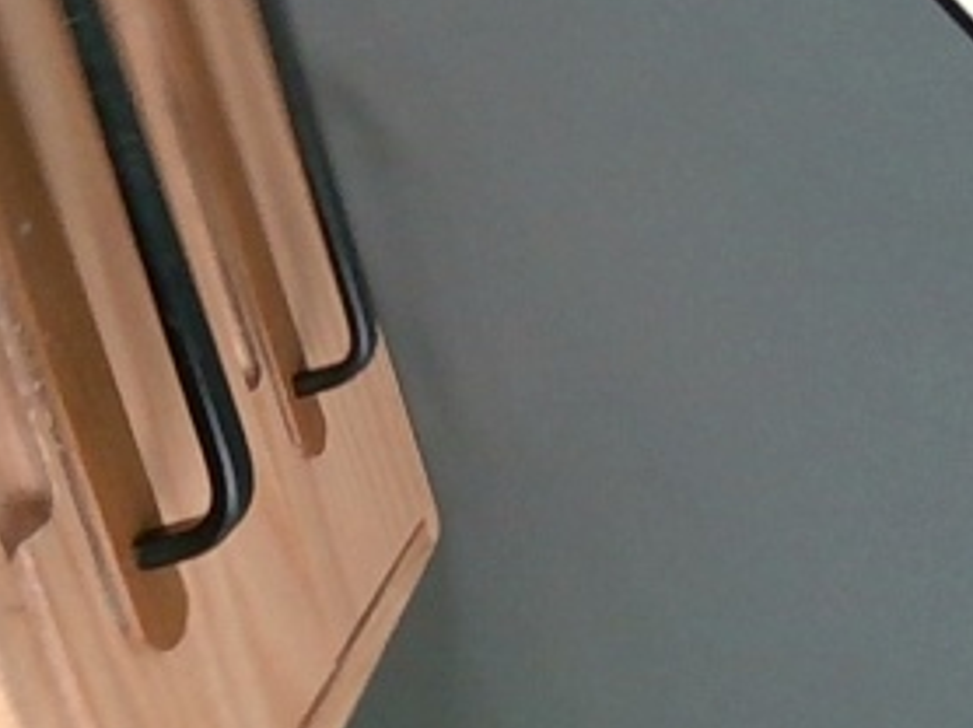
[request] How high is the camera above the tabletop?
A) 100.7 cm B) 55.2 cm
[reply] B)
